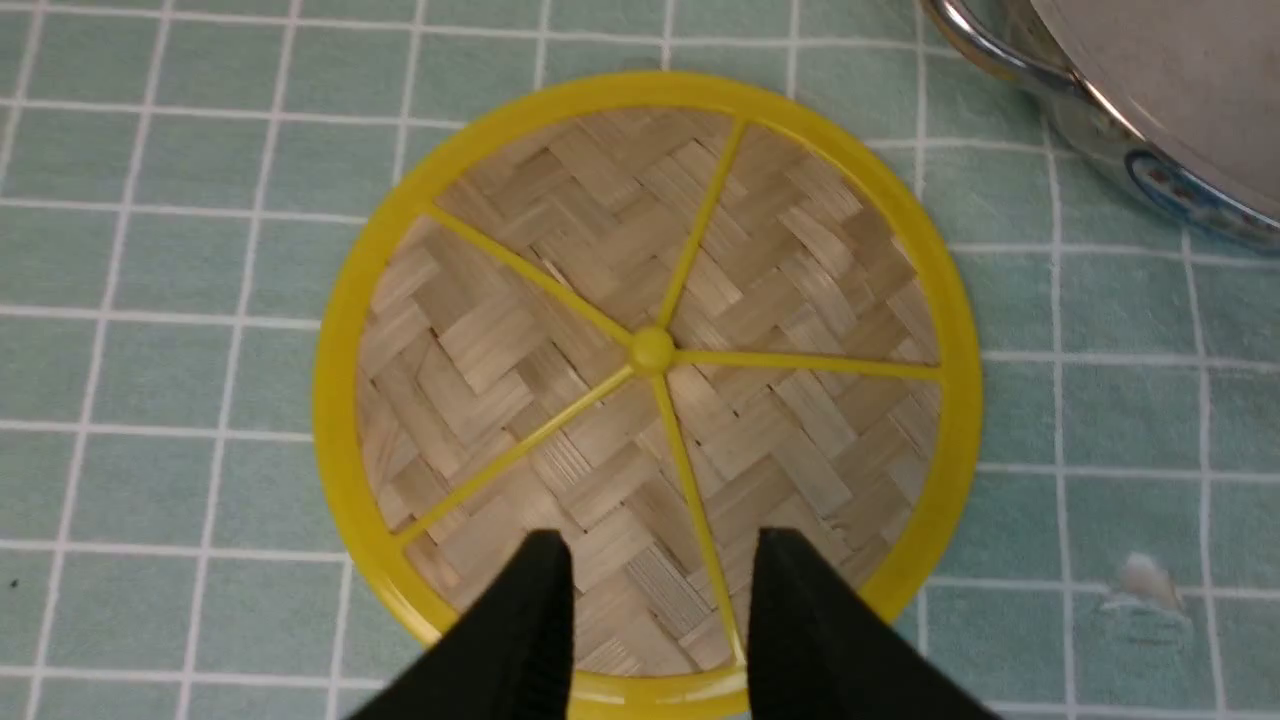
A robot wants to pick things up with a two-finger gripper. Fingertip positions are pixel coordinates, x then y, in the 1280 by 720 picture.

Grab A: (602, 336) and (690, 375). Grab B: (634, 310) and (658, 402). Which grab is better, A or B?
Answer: B

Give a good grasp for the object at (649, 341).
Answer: [[642, 306], [652, 404]]

